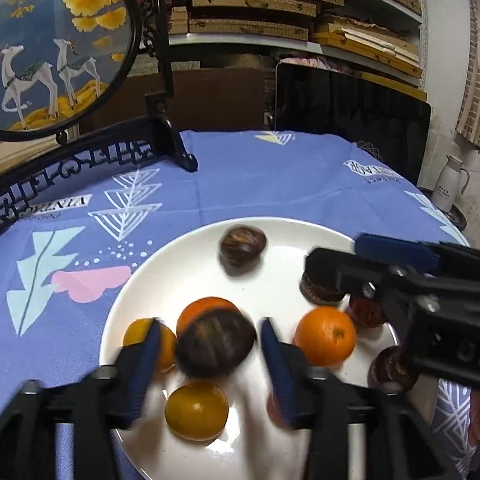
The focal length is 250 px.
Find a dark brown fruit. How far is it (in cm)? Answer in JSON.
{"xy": [214, 343], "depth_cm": 10.3}
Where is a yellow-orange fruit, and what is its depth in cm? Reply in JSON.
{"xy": [196, 410], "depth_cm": 11.8}
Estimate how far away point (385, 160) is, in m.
1.03
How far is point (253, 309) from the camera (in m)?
0.20
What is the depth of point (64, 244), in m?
0.28
